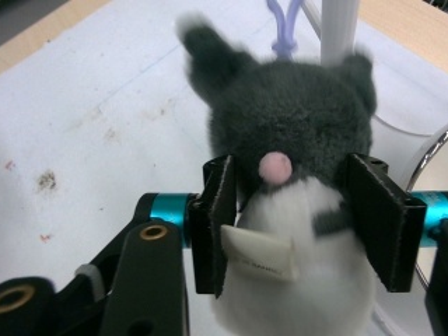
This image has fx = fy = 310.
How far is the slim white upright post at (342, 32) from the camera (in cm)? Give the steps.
True size: about 2.0 cm
Endpoints: (321, 31), (355, 33)
Apparent size = sqrt((355 - 321)^2 + (33 - 31)^2) = 34 px
Depth = focal length * true size / apparent size = 310 * 2.0 / 34 = 18.2 cm
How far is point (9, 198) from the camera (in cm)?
28.5
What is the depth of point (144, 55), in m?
0.332
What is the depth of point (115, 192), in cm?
26.9
